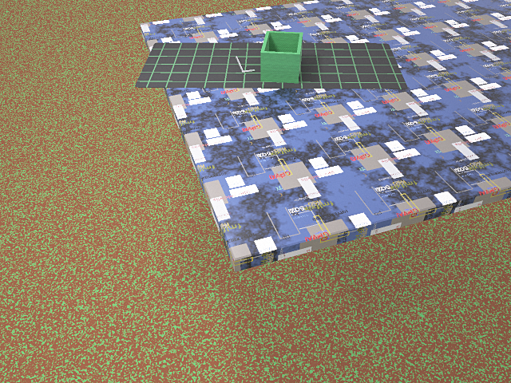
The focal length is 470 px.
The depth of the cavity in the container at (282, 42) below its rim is 6.1 cm.
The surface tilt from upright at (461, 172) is 90°.
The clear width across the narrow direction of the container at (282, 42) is 7.1 cm.
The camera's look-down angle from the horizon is 41°.
